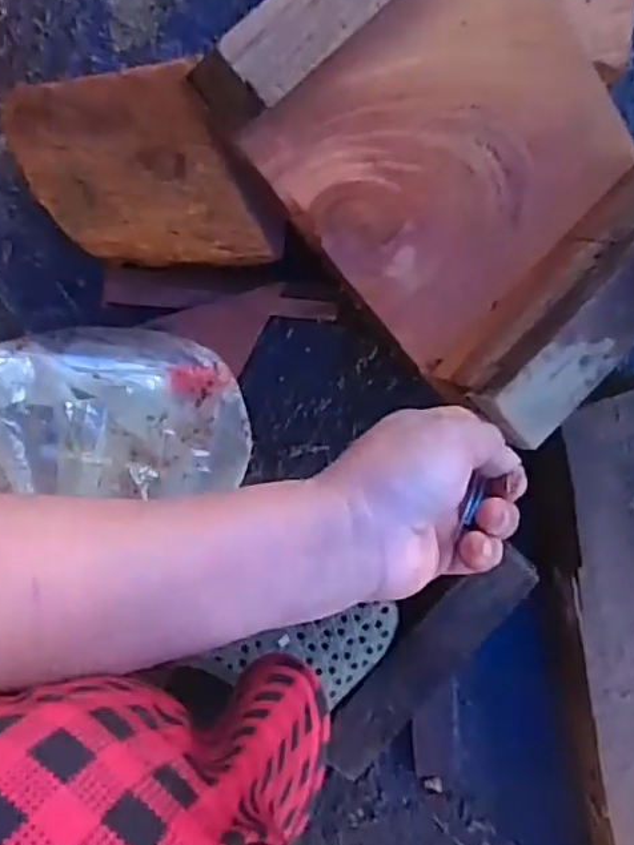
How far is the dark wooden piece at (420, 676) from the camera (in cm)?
49.2
